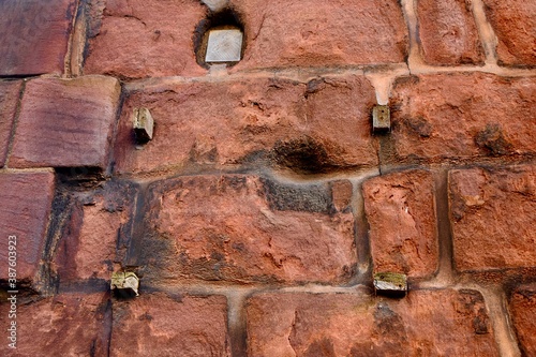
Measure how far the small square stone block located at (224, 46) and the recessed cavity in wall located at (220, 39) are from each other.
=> 0.04 m.
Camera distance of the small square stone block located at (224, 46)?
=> 2.45 m.
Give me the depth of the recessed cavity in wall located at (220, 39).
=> 2.47 m.
